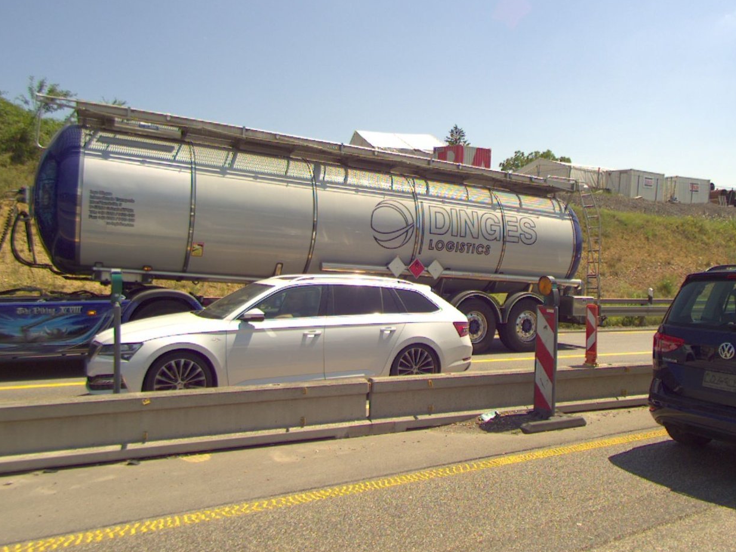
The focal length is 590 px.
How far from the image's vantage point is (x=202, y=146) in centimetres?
957

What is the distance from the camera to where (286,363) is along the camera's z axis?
22.1ft

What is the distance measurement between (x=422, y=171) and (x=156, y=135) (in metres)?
5.07

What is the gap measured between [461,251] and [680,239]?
25595 millimetres

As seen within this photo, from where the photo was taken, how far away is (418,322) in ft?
24.3

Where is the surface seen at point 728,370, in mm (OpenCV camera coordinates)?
(2280, 574, 3651)

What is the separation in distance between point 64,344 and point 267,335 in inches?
141

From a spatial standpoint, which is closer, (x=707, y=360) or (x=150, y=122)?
(x=707, y=360)

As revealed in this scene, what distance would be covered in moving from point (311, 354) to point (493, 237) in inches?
237

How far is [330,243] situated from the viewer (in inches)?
406

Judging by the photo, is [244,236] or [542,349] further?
[244,236]

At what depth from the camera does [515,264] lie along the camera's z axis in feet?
39.9

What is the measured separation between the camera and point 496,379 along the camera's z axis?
6.35 m

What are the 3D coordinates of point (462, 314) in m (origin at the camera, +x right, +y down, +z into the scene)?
(1.27, 0.49, 7.82)

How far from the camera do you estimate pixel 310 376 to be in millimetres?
6828

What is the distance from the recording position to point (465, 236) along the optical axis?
1143 cm

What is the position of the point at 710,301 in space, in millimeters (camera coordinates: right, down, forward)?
(2685, 192, 4542)

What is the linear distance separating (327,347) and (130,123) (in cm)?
519

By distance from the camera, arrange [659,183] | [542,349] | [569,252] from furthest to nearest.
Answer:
[659,183] → [569,252] → [542,349]

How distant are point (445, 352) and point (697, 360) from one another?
395cm

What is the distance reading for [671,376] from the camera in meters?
4.02

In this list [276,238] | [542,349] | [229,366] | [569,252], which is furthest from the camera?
[569,252]

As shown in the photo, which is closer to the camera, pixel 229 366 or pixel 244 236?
pixel 229 366
